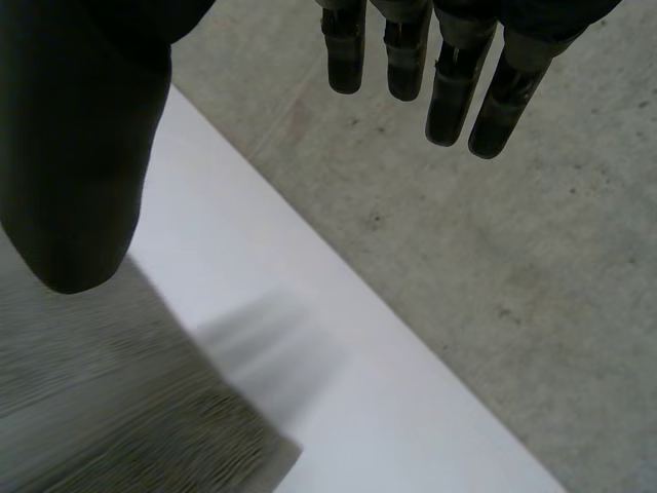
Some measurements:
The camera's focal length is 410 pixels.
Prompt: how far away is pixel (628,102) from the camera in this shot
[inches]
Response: About 16.9 inches.

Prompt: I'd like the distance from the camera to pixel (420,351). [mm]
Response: About 530 millimeters.

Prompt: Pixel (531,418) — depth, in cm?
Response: About 51.1 centimeters.

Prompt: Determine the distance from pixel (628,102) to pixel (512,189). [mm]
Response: About 143 millimeters.

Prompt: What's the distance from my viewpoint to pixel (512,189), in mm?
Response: About 486 millimeters.

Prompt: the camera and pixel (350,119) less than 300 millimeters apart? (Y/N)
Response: N.

